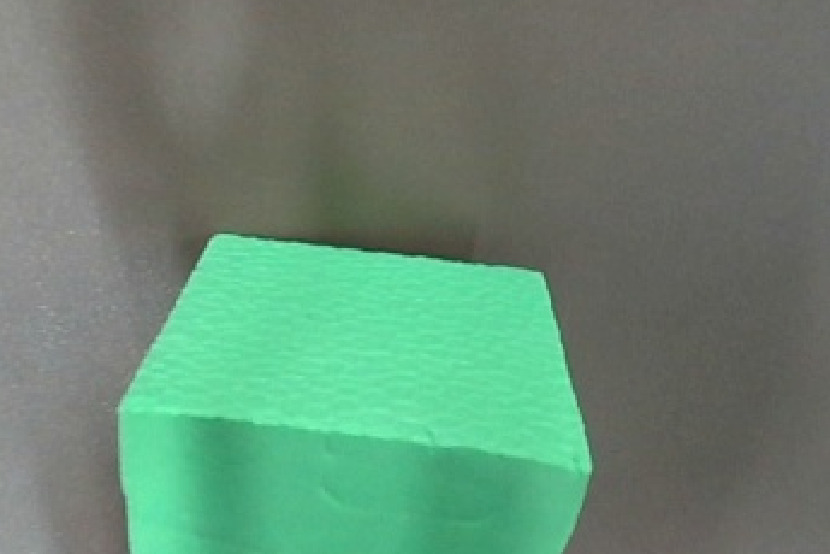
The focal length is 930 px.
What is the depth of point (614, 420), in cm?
19.6
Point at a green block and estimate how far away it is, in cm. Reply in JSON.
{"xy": [357, 454], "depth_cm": 11.1}
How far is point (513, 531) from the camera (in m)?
0.12
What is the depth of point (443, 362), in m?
0.13
